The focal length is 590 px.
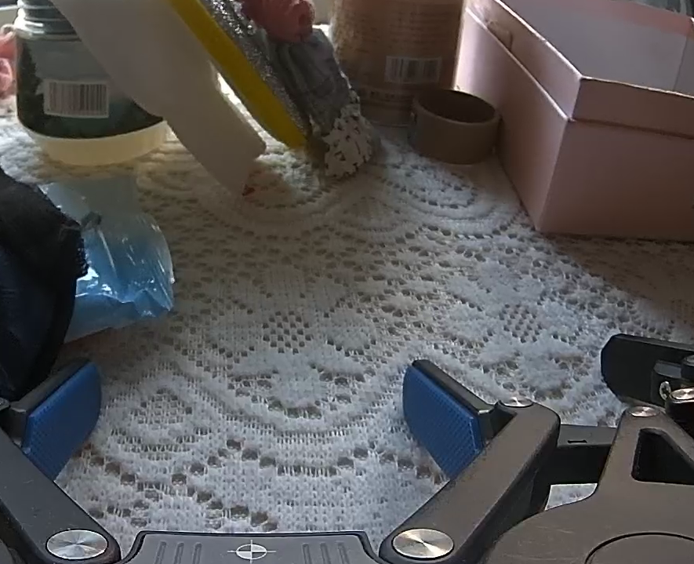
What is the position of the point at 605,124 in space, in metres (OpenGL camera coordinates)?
(0.100, 0.057, -0.202)

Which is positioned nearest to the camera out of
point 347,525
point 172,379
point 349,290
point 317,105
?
point 347,525

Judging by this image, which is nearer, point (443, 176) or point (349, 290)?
point (349, 290)

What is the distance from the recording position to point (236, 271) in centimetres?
20.0

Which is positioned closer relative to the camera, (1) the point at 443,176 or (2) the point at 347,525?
(2) the point at 347,525

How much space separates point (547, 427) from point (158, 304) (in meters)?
0.11

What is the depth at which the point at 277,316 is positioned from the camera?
0.19 m

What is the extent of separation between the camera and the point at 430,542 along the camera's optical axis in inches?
2.62

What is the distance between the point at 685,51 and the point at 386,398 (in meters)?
0.38

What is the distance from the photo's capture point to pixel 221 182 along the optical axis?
22.9 cm

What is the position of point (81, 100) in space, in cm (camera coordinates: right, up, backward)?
(-10.9, 7.5, -21.6)

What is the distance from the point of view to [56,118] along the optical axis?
0.22 meters

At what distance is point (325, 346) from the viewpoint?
0.18m

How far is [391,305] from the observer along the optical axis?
195 mm

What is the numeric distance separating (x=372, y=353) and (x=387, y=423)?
27mm

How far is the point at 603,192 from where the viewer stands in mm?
221

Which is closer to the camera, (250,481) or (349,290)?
(250,481)

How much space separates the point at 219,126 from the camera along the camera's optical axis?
0.22 m

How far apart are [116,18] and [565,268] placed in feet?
0.65

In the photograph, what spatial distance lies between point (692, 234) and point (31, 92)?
30.2cm

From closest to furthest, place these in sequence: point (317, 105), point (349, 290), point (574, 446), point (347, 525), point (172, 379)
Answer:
point (574, 446), point (347, 525), point (172, 379), point (349, 290), point (317, 105)

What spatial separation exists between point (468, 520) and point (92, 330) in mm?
126

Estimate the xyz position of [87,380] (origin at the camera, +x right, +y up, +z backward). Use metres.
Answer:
(-0.058, -0.024, -0.124)
